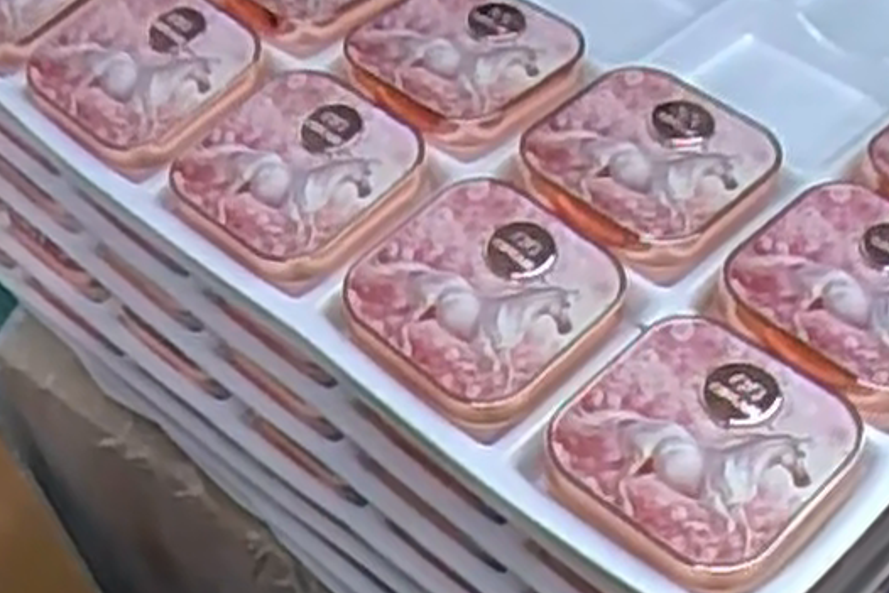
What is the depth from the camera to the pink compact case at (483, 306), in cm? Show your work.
Opposite edges: (555, 217), (402, 382)
Actual size across the view ≈ 7.5 cm
Apparent size = sqrt((555 - 402)^2 + (382 - 217)^2) = 225 px
Focal length ≈ 1270 px
Depth = focal length * actual size / apparent size = 1270 * 7.5 / 225 = 42.3 cm
